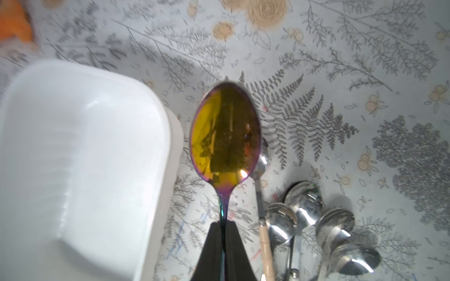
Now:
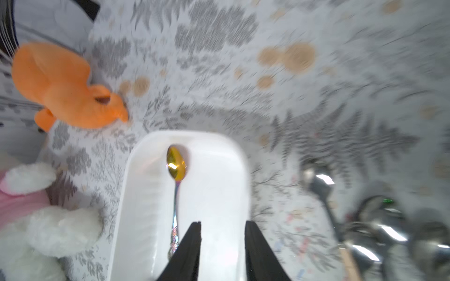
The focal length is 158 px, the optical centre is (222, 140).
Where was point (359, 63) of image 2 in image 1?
[328, 33]
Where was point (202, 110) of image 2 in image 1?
[139, 50]
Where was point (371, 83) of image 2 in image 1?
[332, 61]
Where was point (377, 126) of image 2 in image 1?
[325, 110]
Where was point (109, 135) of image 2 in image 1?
[3, 58]
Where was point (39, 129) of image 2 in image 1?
out of view
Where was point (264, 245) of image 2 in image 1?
on the gripper
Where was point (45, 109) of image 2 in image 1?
out of view
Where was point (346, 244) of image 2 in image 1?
[266, 222]
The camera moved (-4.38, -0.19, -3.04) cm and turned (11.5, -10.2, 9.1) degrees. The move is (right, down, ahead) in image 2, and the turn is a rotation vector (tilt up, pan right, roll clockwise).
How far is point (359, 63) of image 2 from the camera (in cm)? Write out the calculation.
Match in image 1: (328, 33)
Lens distortion: small, but non-square pixels can throw off triangulation
Estimated depth ≈ 20.0 cm
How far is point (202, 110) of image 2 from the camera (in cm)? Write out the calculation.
Match in image 1: (139, 50)
Lens distortion: small, but non-square pixels can throw off triangulation
Estimated depth ≈ 25.7 cm
